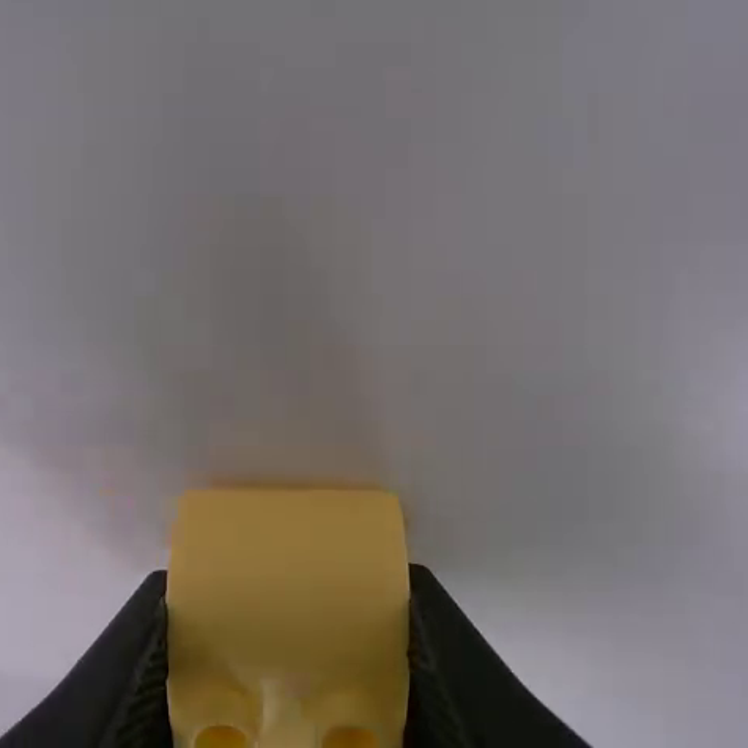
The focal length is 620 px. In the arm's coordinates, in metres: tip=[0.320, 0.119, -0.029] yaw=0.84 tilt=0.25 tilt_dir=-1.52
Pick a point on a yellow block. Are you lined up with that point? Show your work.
Yellow block: pixel (285, 597)
Where the gripper would land: (291, 603)
Gap right in the picture ~ 0.001 m
Gap up in the picture ~ 0.011 m
Picture right, in the arm's axes = (cos(yaw), sin(yaw)) = (cos(0.84), sin(0.84)) = (0.667, 0.745)
Picture up, in the arm's axes = (-sin(yaw), cos(yaw)) = (-0.745, 0.667)
Move = gap right * picture right + gap up * picture up = 0.001 * (0.667, 0.745) + 0.011 * (-0.745, 0.667) = (-0.008, 0.008) m
New position = tip + move = (0.320, 0.119) + (-0.008, 0.008) = (0.312, 0.127) m
Length of the move = sqrt((-0.008)**2 + 0.008**2) = 0.011 m
Lined up (within 0.02 m)? 0.011 < 0.02, so yes
